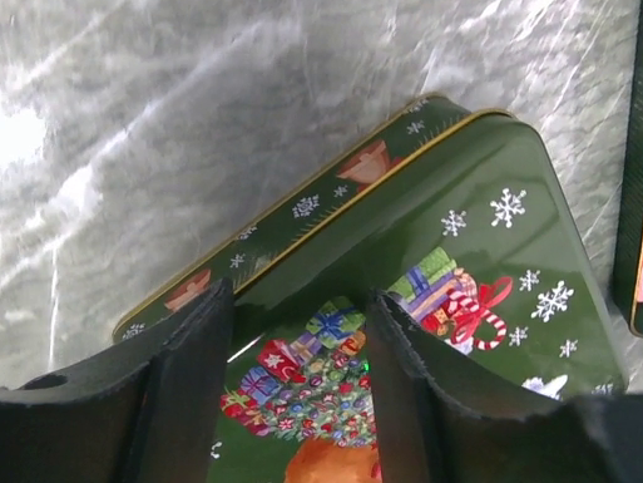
Operator: which is nearer, point 108,69 or point 465,307
Robot: point 108,69
Operator: Where along the depth axis is point 98,340, counting from the camera? Round it. Don't use digits.
Robot: eight inches
Operator: Say how far point 262,8 is from point 98,340. Round it. Don't use digits.
Robot: six inches
Operator: Find the distance between point 311,306 and the camera. Round it. Don't use digits.
Robot: six inches
